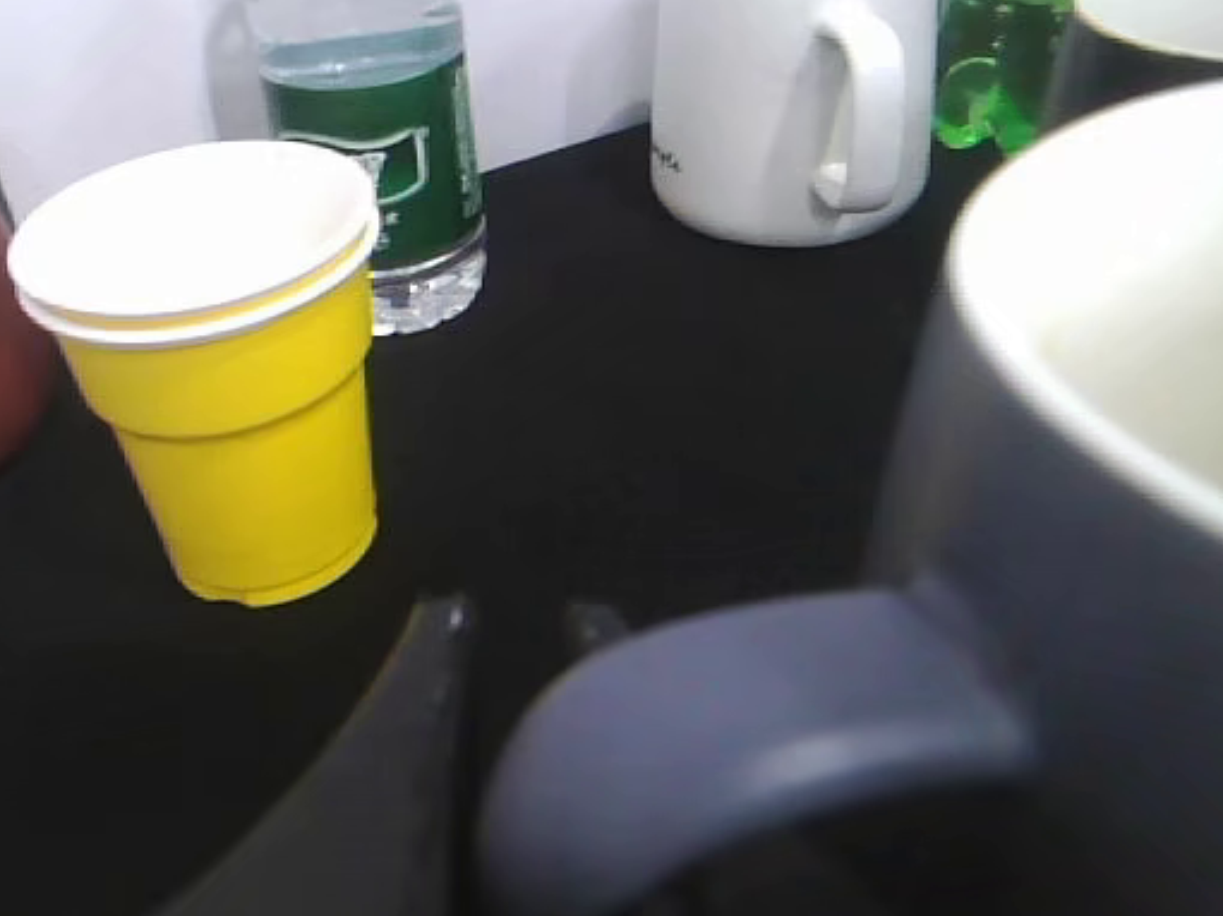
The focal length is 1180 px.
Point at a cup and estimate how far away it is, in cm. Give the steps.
Pixel: (794, 58)
Endpoints: (659, 67), (932, 76)
Size in pixels = sqrt((932 - 659)^2 + (76 - 67)^2) = 273 px
Actual size ≈ 8.3 cm
Distance from the camera = focal length * actual size / size in pixels = 1180 * 8.3 / 273 = 35.9 cm
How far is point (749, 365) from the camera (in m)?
0.317
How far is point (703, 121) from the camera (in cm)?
37.2
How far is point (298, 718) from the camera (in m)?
0.227
